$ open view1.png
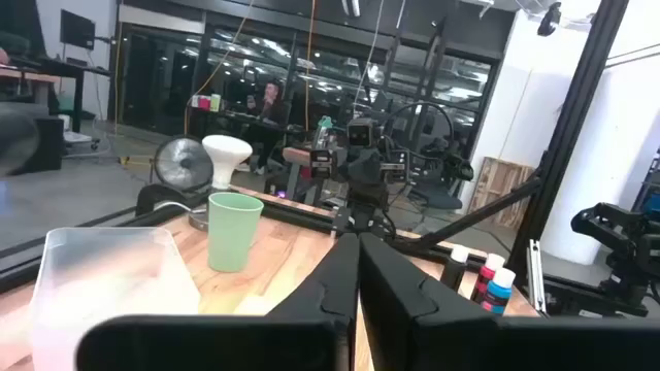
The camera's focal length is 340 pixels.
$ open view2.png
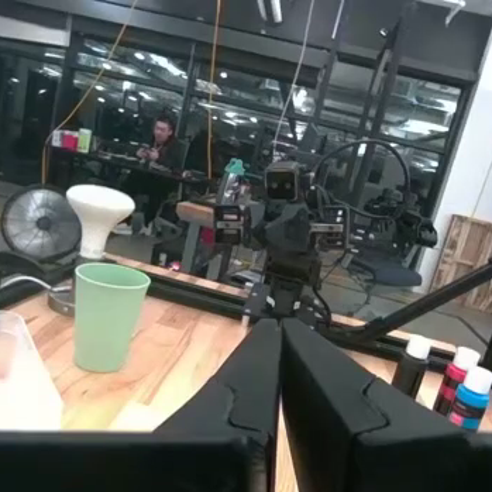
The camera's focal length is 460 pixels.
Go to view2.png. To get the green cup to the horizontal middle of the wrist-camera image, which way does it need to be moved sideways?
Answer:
right
